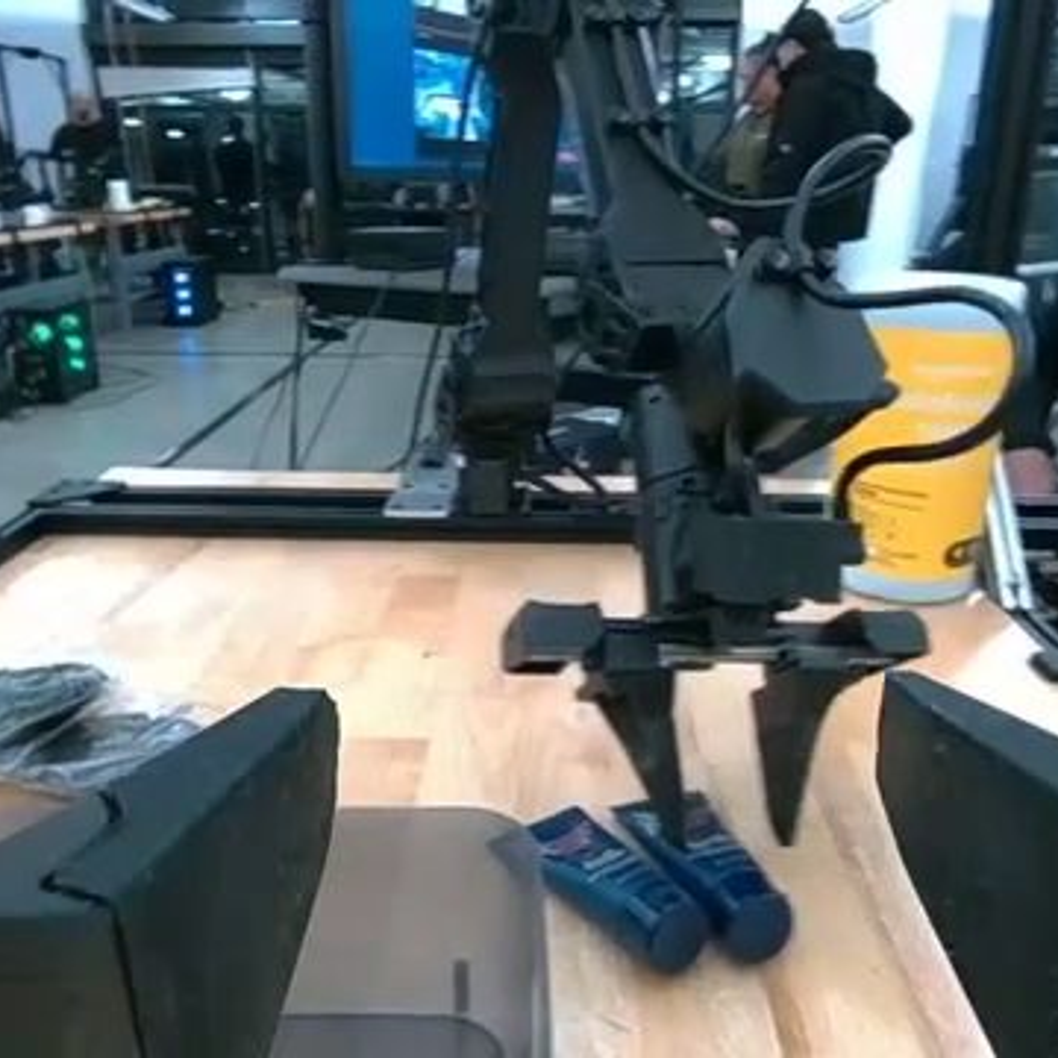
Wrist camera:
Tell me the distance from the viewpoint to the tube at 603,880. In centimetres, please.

Roughly 36.2 cm from the viewpoint.

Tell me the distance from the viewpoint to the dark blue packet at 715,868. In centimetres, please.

Roughly 36.8 cm from the viewpoint.

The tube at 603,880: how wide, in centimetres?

I'd estimate 2.9 cm.

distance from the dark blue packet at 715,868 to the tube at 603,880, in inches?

The distance is about 1.7 in.

